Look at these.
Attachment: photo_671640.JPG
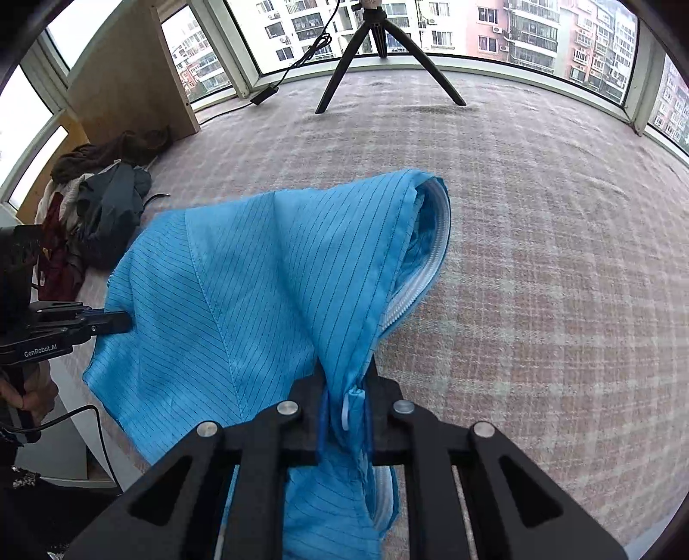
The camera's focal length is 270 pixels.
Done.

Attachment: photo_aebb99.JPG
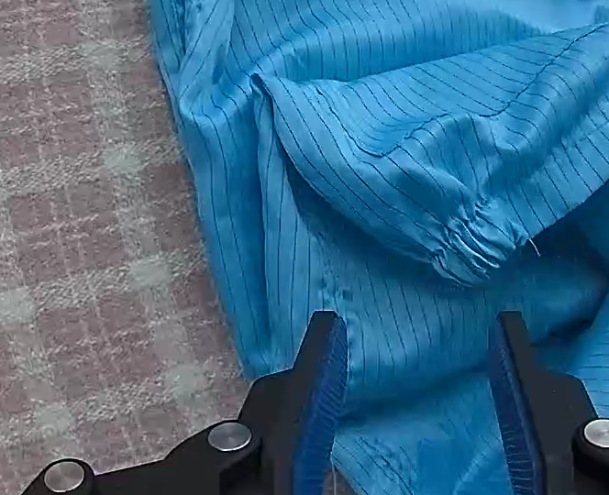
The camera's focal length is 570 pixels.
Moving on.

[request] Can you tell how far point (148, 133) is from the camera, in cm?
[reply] 18.3
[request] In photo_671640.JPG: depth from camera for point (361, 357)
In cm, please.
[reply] 9.4
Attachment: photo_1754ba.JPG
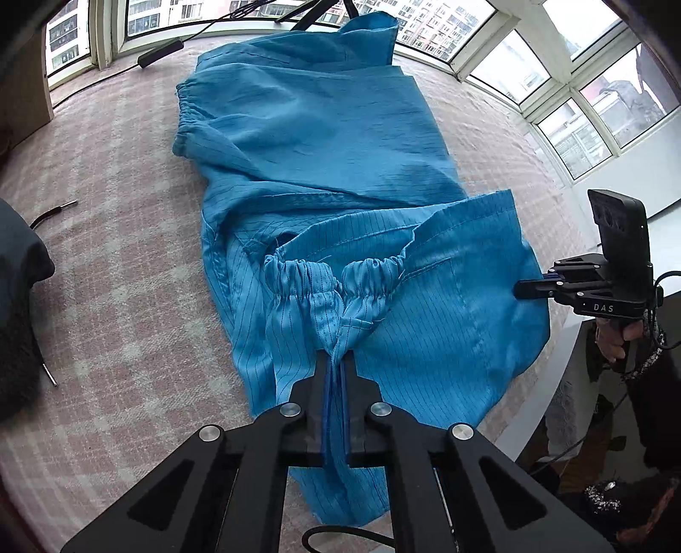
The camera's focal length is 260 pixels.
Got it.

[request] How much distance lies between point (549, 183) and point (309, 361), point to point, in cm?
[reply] 86.4
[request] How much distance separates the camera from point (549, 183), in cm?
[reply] 55.1
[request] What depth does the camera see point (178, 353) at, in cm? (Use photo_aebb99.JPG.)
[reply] 18.2
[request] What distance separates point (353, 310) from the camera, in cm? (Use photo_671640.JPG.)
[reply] 10.0
